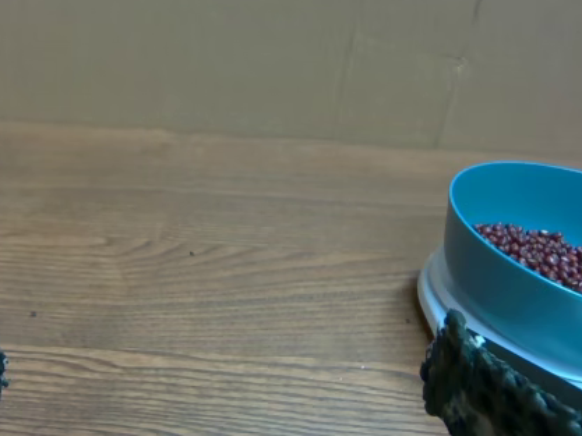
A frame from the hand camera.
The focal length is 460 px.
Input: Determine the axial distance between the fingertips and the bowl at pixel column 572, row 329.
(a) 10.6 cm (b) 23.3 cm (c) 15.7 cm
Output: (a)
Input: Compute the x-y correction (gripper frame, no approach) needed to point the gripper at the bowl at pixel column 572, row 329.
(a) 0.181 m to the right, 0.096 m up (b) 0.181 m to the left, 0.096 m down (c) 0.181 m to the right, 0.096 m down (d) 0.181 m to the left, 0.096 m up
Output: (c)
